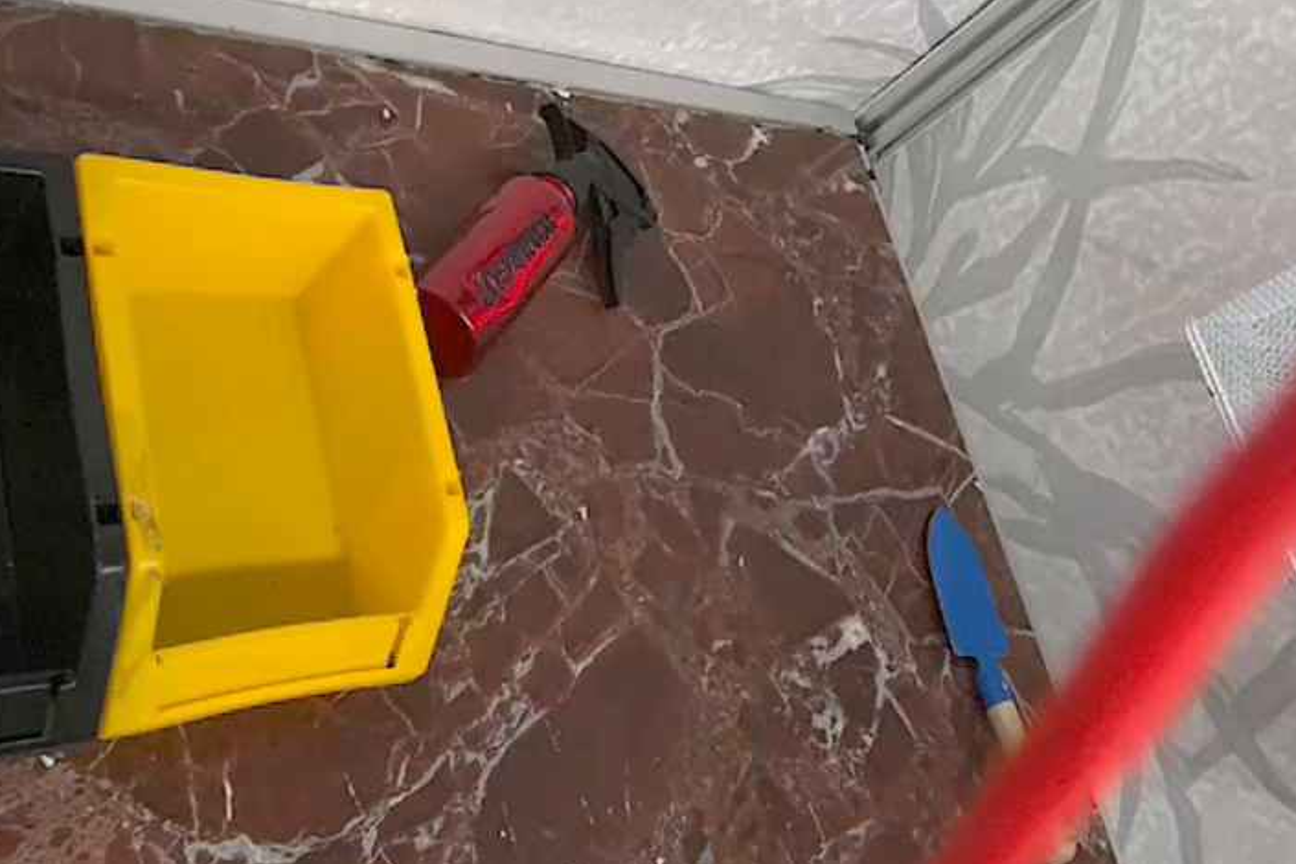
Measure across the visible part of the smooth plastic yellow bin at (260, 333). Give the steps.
True size: about 18.3 cm
Edges: (266, 180), (288, 696)
Apparent size = sqrt((288 - 266)^2 + (696 - 180)^2) = 516 px
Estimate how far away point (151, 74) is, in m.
0.55
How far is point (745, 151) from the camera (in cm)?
83.2
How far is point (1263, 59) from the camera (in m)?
0.80
